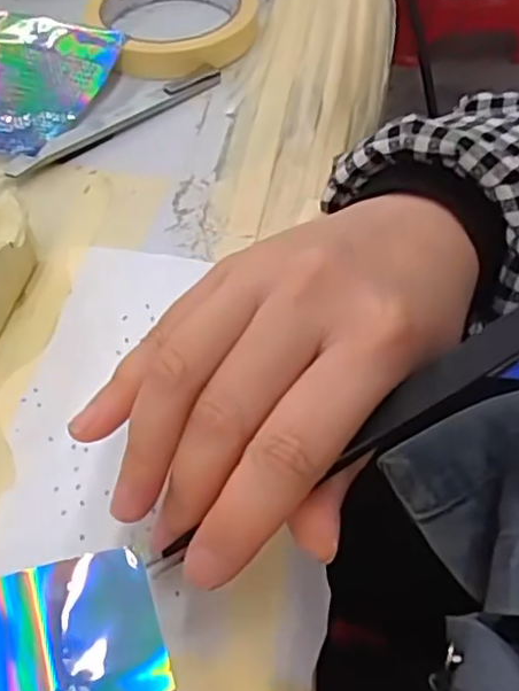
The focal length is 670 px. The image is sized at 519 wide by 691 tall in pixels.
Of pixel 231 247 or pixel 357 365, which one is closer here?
pixel 357 365

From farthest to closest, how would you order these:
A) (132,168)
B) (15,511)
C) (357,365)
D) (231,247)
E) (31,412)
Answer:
1. (132,168)
2. (231,247)
3. (31,412)
4. (15,511)
5. (357,365)

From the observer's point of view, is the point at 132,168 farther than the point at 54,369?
Yes

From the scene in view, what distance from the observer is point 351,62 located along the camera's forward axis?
1.223 ft

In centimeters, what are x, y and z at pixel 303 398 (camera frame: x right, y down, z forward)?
(1.1, 1.4, 17.3)

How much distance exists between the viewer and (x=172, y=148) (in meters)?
0.330

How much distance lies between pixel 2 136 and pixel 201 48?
0.114m

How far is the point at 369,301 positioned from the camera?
0.177m

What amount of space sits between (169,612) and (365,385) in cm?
9.0

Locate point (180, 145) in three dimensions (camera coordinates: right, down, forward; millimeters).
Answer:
(-39, -97, 331)

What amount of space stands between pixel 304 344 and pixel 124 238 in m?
0.141

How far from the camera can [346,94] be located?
0.356m

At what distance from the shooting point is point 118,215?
0.986 feet

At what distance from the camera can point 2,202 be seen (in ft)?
0.833

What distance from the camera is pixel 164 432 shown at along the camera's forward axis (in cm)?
18.4

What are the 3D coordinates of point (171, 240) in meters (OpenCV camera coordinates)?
(-0.039, -0.045, 0.292)

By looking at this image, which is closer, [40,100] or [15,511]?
[15,511]

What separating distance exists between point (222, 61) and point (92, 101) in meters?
0.075

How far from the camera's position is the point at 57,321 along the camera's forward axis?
0.854ft

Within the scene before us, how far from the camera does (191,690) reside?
18.2 centimetres

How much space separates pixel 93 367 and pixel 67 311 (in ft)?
0.099

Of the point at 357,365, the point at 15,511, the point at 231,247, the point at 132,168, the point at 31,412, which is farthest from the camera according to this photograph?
the point at 132,168

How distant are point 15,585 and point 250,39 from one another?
0.326 metres
